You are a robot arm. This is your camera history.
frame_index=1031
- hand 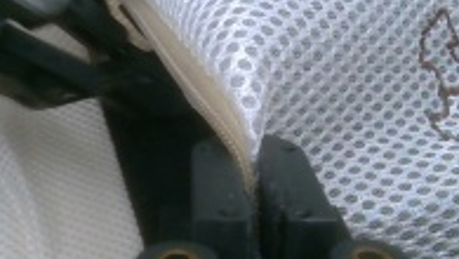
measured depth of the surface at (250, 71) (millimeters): 128
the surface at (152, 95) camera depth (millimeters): 188
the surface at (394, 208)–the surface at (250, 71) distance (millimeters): 56
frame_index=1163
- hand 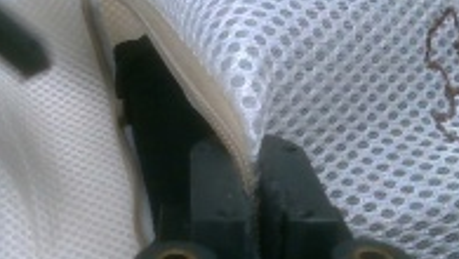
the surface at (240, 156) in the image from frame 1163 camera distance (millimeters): 99
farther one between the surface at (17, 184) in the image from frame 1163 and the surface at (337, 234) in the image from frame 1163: surface at (17, 184) in the image from frame 1163
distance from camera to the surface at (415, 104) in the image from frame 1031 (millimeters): 172
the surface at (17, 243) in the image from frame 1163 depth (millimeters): 218
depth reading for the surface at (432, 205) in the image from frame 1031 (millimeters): 144
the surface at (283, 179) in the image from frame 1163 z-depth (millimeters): 89
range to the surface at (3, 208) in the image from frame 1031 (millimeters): 230
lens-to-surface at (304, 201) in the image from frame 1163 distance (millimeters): 82
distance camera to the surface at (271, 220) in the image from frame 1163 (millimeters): 84
